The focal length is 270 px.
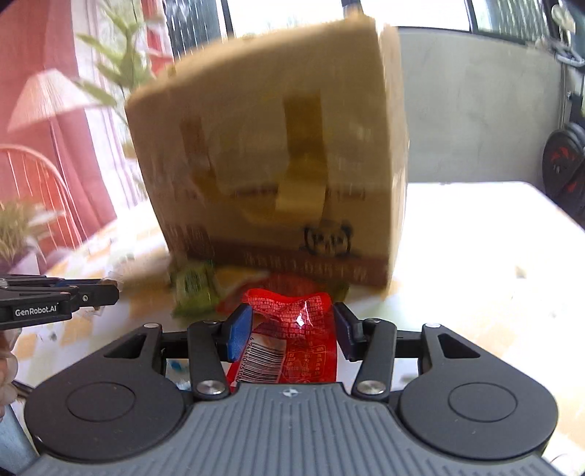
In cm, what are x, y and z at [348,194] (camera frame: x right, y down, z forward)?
(4.4, -3.6, 19.9)

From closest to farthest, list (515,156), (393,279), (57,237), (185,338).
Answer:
(185,338) → (393,279) → (57,237) → (515,156)

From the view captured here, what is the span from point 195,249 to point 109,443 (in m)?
0.30

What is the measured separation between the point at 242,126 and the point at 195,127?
0.05m

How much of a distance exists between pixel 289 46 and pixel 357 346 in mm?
182

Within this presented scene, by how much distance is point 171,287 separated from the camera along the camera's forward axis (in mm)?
293

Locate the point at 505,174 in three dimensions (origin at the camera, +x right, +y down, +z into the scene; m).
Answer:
(1.317, -0.413, 1.253)

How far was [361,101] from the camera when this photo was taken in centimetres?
15.9

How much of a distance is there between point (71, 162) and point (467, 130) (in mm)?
1732

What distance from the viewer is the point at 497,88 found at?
1.01 meters

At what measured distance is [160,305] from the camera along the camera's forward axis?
0.875 ft

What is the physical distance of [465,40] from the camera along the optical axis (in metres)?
0.93

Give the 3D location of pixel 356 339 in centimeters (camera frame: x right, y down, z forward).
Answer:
(2.4, 3.6, 9.5)

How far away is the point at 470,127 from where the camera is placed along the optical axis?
1.19 metres

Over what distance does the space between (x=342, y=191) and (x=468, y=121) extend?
59.19 inches

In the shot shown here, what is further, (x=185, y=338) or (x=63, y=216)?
(x=63, y=216)

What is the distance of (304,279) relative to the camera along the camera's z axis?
254mm

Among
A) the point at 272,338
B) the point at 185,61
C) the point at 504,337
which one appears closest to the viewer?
the point at 272,338

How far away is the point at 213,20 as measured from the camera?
127.5 centimetres

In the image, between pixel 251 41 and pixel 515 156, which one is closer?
pixel 251 41

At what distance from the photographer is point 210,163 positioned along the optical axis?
0.780 ft

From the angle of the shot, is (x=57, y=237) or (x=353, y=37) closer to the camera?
(x=353, y=37)

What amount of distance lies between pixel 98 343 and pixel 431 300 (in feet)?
1.08
